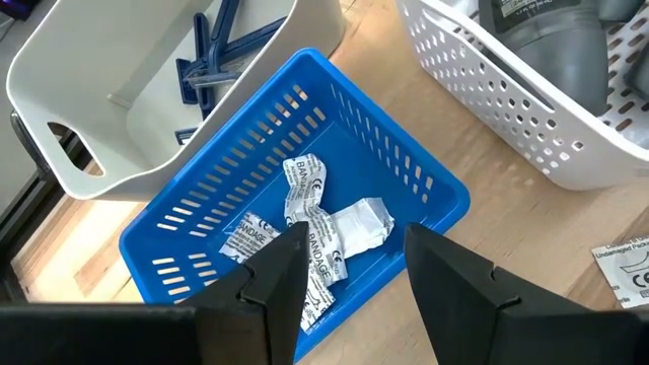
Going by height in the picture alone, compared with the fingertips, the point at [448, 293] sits lower.
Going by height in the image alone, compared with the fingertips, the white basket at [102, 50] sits higher.
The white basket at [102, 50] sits 25.2cm from the gripper's fingertips.
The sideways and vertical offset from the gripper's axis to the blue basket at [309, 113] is 2.1cm left and 2.8cm up.
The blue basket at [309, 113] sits 11.1cm from the gripper's fingertips.
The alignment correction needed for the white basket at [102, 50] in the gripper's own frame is 17.8cm left and 6.7cm up.
